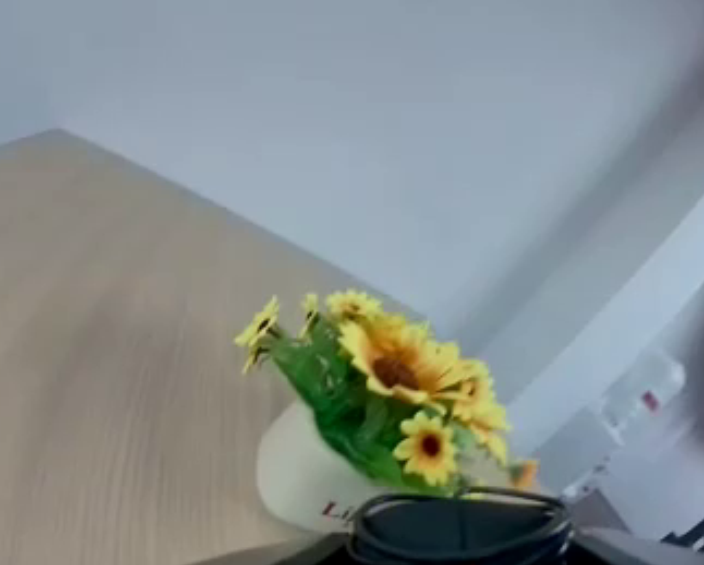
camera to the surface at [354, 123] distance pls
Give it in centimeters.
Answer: Depth: 71.3 cm.
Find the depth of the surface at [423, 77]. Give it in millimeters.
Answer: It's about 694 mm away.
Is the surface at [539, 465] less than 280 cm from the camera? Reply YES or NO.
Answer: YES
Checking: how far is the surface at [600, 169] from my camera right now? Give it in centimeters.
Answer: Estimated at 87.4 cm.
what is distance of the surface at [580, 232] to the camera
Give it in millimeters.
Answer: About 970 mm.
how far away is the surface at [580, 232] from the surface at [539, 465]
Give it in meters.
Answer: It's about 1.173 m.
